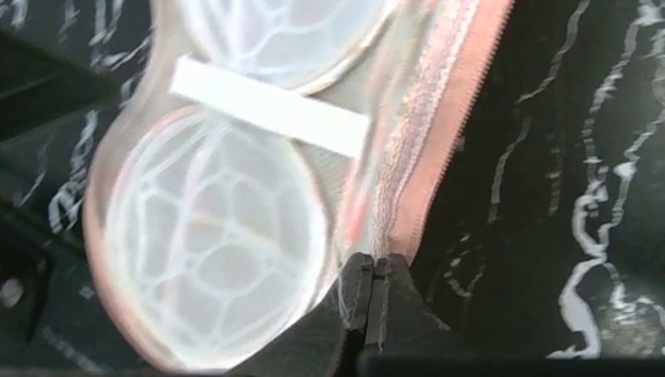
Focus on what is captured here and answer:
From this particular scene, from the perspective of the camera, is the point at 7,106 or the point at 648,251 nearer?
the point at 648,251

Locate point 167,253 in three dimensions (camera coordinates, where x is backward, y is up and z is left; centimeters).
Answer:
(-38.6, -3.8, 9.6)

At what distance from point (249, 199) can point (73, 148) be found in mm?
169

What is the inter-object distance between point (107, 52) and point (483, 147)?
270 mm

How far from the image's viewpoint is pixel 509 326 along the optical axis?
297mm

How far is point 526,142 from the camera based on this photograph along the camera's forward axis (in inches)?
11.48

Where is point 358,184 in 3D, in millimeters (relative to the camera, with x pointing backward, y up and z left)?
(-325, 2, -14)

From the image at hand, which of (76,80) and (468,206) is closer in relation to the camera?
(468,206)

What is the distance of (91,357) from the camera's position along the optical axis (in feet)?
1.49

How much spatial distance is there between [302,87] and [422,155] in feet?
0.66

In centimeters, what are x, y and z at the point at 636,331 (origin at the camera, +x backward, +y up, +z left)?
(-26.6, -6.4, -13.6)

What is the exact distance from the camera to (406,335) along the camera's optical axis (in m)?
0.09

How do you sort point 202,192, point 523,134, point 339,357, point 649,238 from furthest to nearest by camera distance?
1. point 202,192
2. point 523,134
3. point 649,238
4. point 339,357

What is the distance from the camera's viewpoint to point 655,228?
10.32 inches

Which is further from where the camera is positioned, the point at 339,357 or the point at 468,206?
the point at 468,206

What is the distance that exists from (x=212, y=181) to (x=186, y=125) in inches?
1.52

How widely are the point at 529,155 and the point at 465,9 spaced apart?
0.514ft

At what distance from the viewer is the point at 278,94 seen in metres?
0.35

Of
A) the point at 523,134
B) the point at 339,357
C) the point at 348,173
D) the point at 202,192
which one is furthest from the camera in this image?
the point at 202,192

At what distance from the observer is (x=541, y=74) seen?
288 millimetres

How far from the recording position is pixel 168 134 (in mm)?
389

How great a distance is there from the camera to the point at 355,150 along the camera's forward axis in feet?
1.07

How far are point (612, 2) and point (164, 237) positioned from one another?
27.8 centimetres
